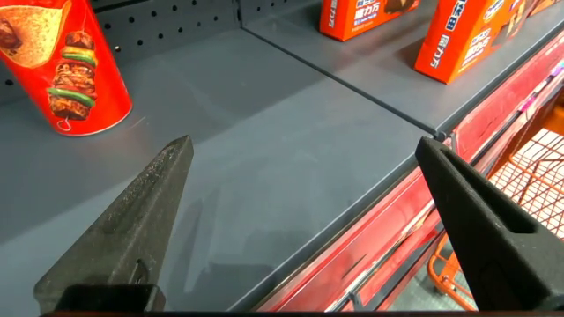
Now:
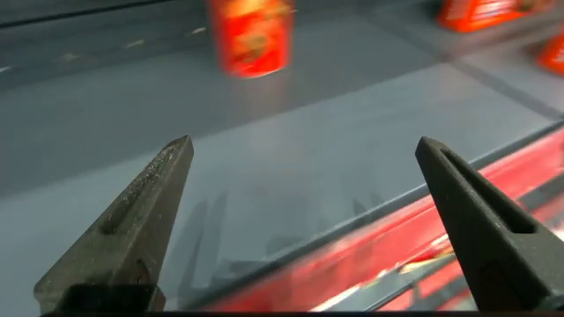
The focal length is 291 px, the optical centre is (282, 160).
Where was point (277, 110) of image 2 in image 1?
[116, 176]
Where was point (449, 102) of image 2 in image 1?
[325, 130]
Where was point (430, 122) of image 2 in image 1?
[302, 162]
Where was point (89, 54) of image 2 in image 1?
out of view
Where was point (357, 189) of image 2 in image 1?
[204, 280]
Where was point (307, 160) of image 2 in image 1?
hidden
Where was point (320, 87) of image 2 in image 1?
[176, 134]
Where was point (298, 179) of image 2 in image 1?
hidden
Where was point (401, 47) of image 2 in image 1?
[277, 67]
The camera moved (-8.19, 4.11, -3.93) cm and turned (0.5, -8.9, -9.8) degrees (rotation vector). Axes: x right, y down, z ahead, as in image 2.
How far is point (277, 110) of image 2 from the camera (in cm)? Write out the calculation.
In image 1: (116, 176)
Lens distortion: small
With the camera's turn undone = (116, 176) rotated by (-0.5, 8.9, 9.8) degrees = (171, 155)
Shift in x = 171 - 277 = -106 px
Pixels from centre = 171 - 282 = -111 px
Depth = (focal length * move right - pixels from centre * move ahead) / shift = (291 * (-8.19) - (-111) * (-3.93)) / (-106) = (-2383.29 - 436.23) / (-106) = -2819.52 / (-106) = 26.6 cm
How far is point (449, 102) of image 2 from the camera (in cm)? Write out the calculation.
In image 1: (325, 130)
Lens distortion: small
With the camera's turn undone = (325, 130) rotated by (-0.5, 8.9, 9.8) degrees = (377, 143)
Shift in x = 377 - 449 = -72 px
Pixels from centre = 377 - 282 = 95 px
Depth = (focal length * move right - pixels from centre * move ahead) / shift = (291 * (-8.19) - 95 * (-3.93)) / (-72) = (-2383.29 - (-373.35)) / (-72) = -2009.94 / (-72) = 27.9 cm
